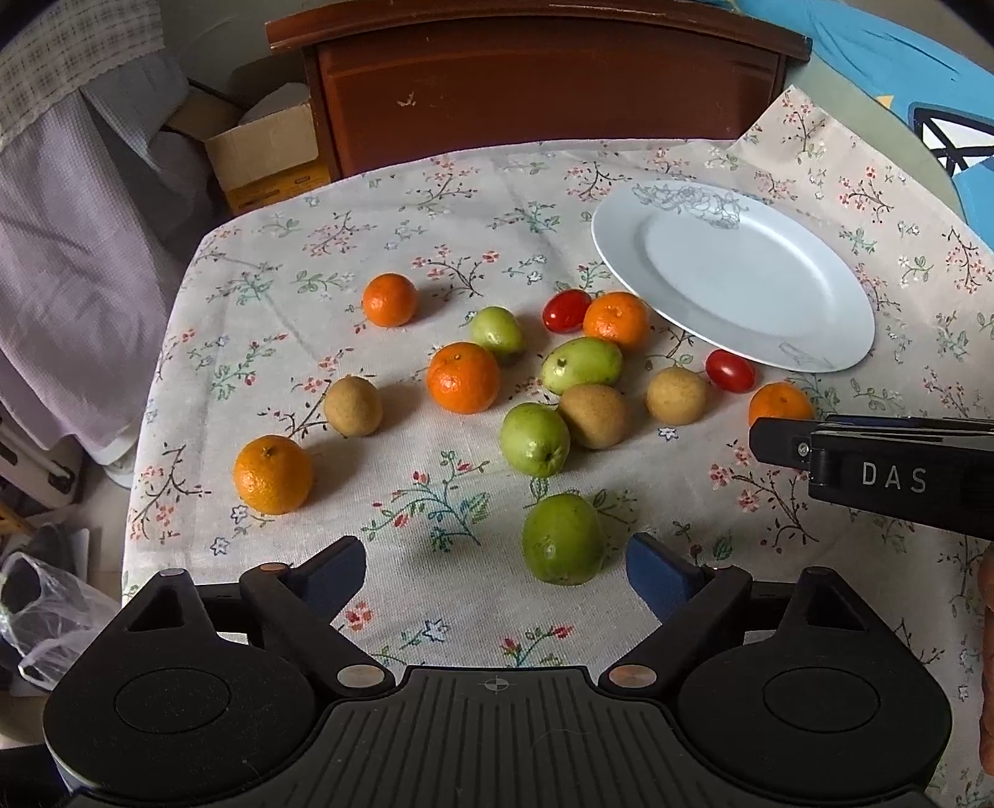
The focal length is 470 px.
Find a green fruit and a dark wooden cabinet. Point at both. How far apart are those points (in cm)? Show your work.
Green fruit: at (563, 539), depth ≈ 15.2 cm
Dark wooden cabinet: at (533, 79), depth ≈ 30.3 cm
Gap across the image ≈ 32.6 cm
Depth gap = 30.3 − 15.2 = 15.1 cm
Distance = √(gap across the image² + depth gap²) = √(32.6² + 15.1²) = 35.9 cm
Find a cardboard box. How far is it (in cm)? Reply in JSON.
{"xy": [266, 156], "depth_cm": 39.1}
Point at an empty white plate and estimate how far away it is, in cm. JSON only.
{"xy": [733, 279], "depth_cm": 26.2}
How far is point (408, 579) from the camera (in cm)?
16.9
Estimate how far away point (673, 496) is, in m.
0.185
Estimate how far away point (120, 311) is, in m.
0.374
